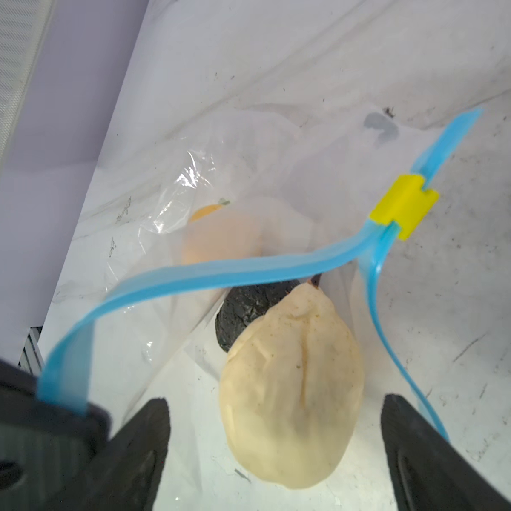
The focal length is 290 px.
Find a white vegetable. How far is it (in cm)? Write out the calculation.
Location: (292, 378)
Edges: (226, 363), (360, 404)
Size in the image = sqrt((360 - 226)^2 + (404 - 363)^2) = 140 px
Actual size ≈ 6.5 cm
Distance from the camera = focal length * actual size / size in the image = 290 * 6.5 / 140 = 13.5 cm
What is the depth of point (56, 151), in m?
0.531
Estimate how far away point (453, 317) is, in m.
0.156
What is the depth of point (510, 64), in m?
0.162
